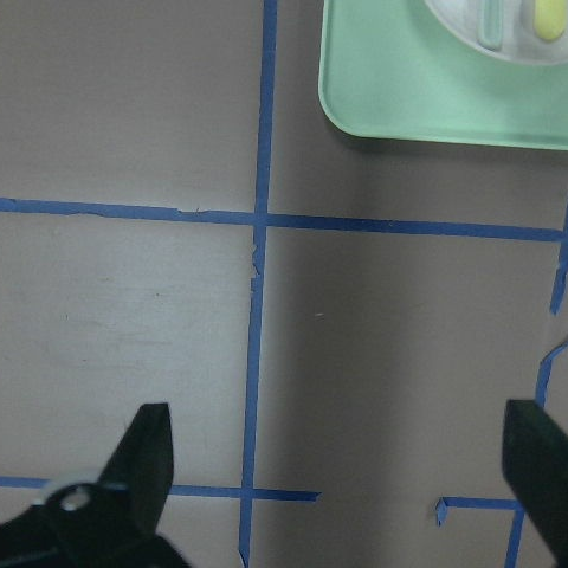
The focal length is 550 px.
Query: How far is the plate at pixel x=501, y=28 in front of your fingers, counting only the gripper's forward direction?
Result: About 27 centimetres.
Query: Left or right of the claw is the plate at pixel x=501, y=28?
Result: Right.
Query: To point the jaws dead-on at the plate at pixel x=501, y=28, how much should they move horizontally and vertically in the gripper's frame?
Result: Right by 13 centimetres, up by 17 centimetres.
